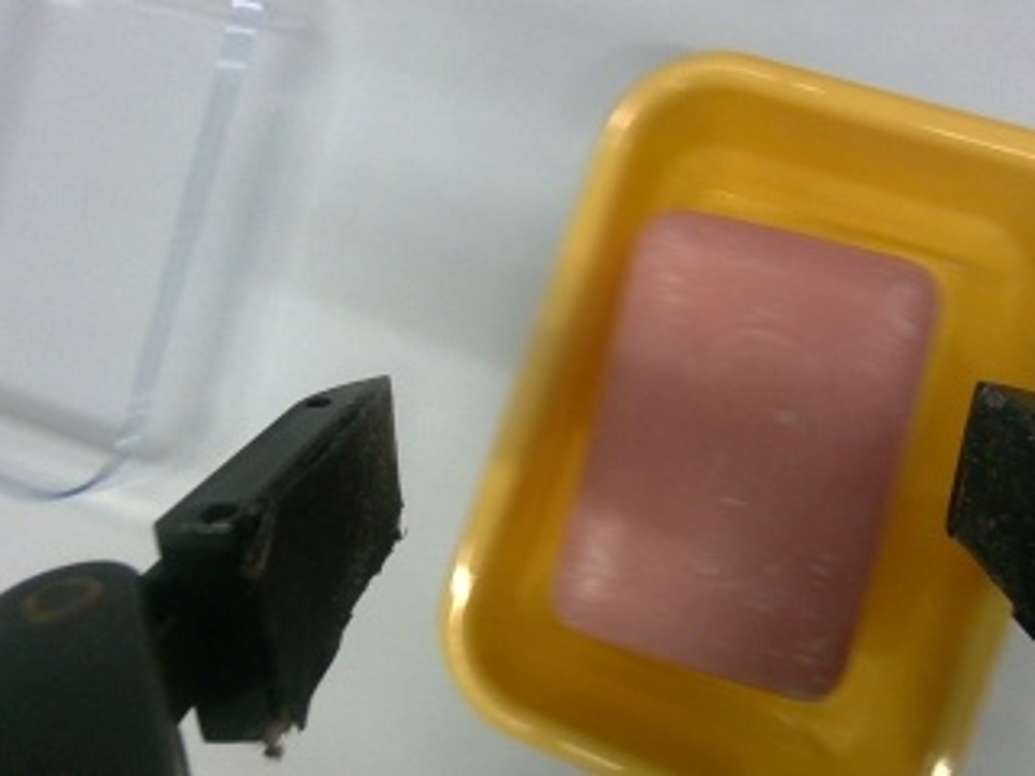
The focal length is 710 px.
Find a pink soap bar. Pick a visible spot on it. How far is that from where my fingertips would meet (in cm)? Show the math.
Where the fingertips would meet: pixel (659, 428), depth: about 11.2 cm
Pink soap bar: pixel (774, 331), depth: about 11.5 cm
Forward = object depth - fingertip depth = 11.5 - 11.2 = 0.3 cm
Right of the fingertips: about 1.9 cm
Down from the fingertips: about -1.6 cm
Straight-line distance = sqrt(forward^2 + right^2 + down^2) = sqrt(0.3^2 + 1.9^2 + (-1.6)^2) = 2.5 cm
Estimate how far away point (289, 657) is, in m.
0.07
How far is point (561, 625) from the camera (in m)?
0.14
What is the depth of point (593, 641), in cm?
14.2
